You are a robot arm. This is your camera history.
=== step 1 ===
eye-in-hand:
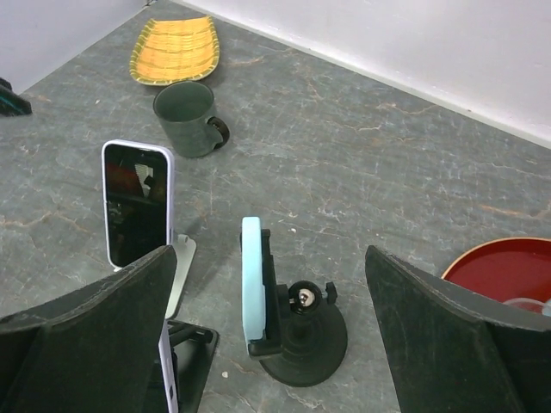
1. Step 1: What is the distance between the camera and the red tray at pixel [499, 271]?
Close to 43.5 centimetres.
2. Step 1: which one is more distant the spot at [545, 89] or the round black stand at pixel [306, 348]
Looks like the spot at [545, 89].
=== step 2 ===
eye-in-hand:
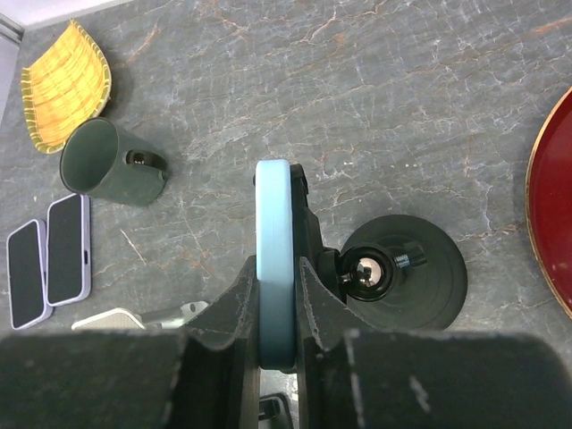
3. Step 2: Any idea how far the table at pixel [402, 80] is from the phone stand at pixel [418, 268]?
About 19.1 centimetres, straight-line.
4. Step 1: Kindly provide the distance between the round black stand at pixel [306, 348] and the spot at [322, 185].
Somewhere around 23.8 centimetres.
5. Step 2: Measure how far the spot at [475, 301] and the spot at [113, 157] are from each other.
Around 43.3 centimetres, point to point.
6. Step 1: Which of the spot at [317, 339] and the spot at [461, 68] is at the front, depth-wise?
That's the spot at [317, 339].
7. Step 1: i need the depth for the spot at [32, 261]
46.6 centimetres from the camera.
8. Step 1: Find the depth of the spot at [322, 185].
That's 51.3 centimetres.
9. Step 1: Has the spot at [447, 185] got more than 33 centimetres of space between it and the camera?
yep
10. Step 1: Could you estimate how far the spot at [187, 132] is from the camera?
49.0 centimetres from the camera.
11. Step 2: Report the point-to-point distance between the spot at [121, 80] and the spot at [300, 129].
Best guess: 31.5 centimetres.
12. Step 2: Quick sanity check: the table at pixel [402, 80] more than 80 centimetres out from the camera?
nope
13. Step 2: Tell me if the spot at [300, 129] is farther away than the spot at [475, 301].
yep
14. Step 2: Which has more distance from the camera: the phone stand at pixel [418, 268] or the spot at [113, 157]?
The spot at [113, 157] lies farther out.
